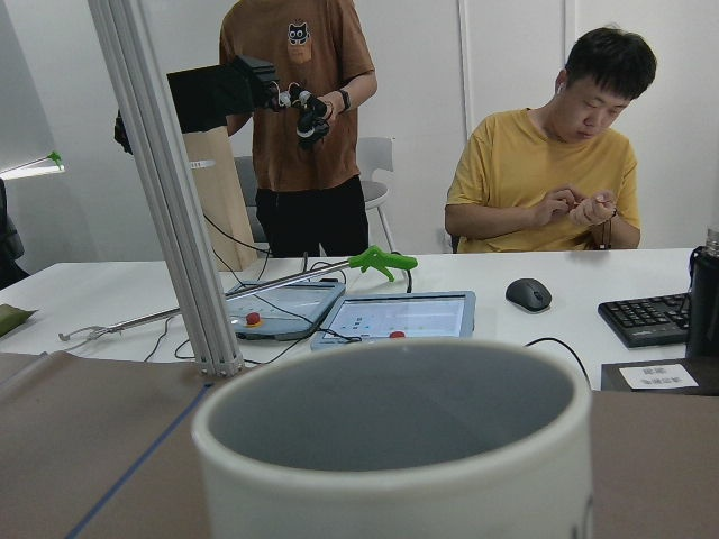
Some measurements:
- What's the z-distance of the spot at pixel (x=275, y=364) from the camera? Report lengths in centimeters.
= 14
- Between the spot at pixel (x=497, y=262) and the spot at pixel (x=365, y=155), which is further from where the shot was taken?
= spot at pixel (x=365, y=155)
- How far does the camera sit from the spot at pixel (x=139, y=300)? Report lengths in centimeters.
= 139
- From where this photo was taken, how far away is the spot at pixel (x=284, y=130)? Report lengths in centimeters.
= 170
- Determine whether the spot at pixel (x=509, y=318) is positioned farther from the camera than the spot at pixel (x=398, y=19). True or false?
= False
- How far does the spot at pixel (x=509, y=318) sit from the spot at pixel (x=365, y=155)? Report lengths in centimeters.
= 145
